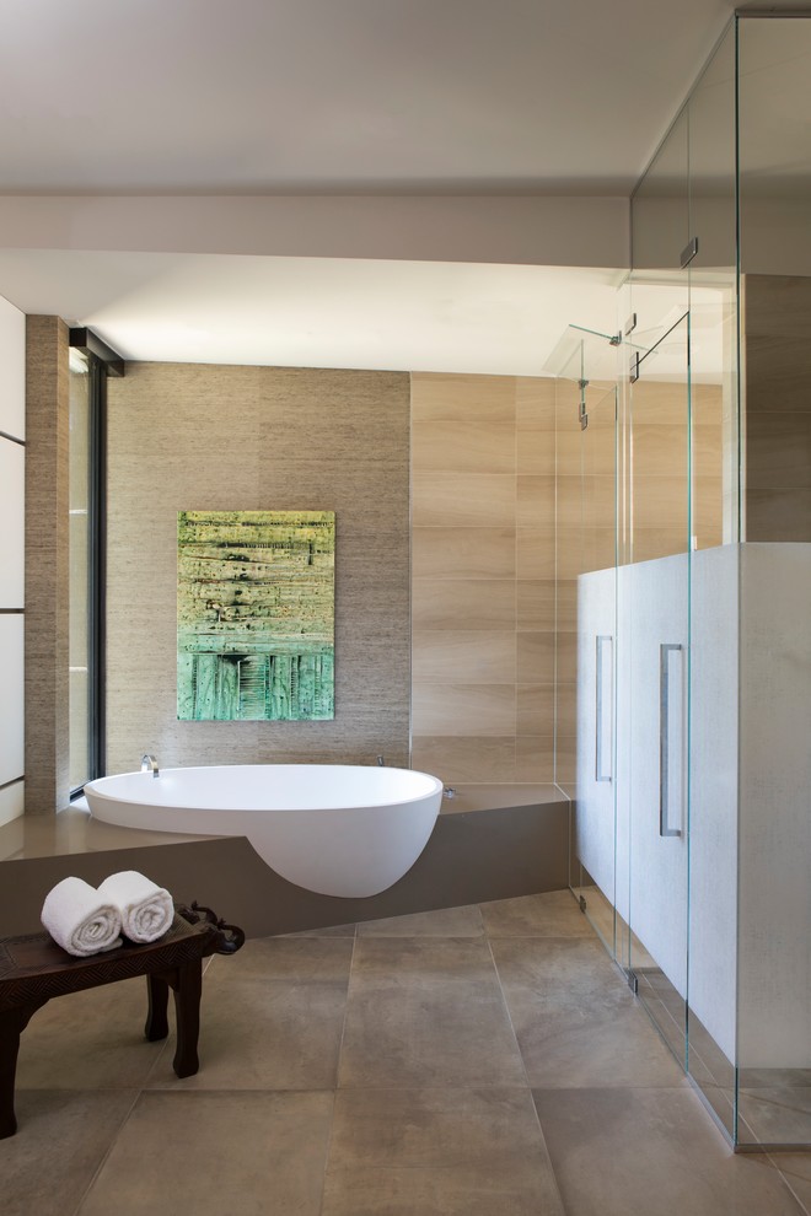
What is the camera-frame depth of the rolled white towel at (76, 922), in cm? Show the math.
Opposite edges: (55, 886), (116, 947)
True size across the view ≈ 22.4 cm
Size in pixels = √((116 - 55)² + (947 - 886)²) = 86 px
Focal length ≈ 930 px
Distance = focal length × true size / size in pixels = 930 × 22.4 / 86 = 242.2 cm
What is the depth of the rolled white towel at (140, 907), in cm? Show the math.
Opposite edges: (118, 872), (157, 940)
True size across the view ≈ 21.2 cm
Size in pixels = √((157 - 118)² + (940 - 872)²) = 78 px
Distance = focal length × true size / size in pixels = 930 × 21.2 / 78 = 252.8 cm
